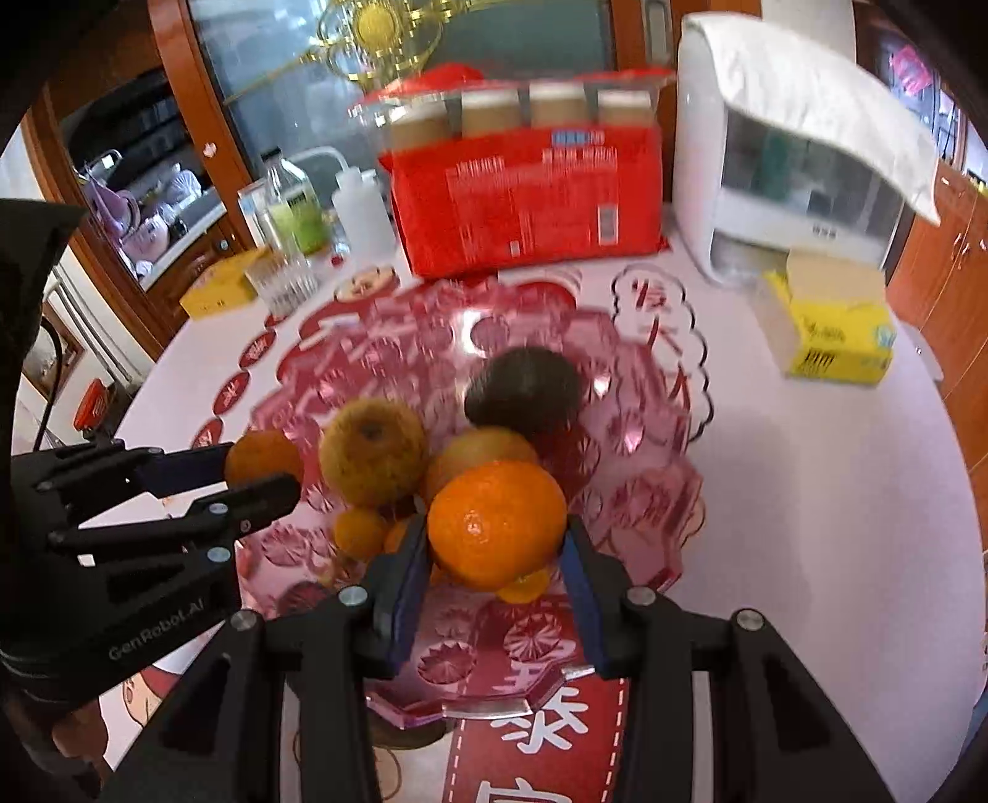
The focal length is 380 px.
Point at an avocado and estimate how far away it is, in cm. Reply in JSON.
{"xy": [530, 388], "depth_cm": 20.6}
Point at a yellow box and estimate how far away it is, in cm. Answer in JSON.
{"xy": [221, 288], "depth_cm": 44.0}
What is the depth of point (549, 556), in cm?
10.4
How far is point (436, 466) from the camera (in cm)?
20.0
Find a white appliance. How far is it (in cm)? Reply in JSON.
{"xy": [753, 193], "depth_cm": 22.6}
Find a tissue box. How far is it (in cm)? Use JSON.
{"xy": [811, 324], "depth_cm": 22.2}
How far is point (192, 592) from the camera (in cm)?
6.5
